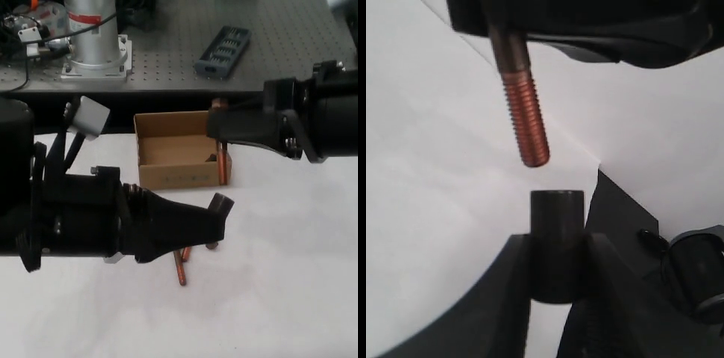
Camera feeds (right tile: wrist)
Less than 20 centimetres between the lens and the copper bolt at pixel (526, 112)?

yes

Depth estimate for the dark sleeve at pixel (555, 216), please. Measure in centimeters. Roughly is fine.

11 centimetres

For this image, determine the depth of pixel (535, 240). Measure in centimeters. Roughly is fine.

12 centimetres

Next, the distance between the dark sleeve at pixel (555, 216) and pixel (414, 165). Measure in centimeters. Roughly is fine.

35 centimetres

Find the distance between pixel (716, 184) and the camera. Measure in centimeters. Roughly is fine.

67 centimetres

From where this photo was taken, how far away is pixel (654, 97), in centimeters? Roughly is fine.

64 centimetres

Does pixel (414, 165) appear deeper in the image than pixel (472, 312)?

yes

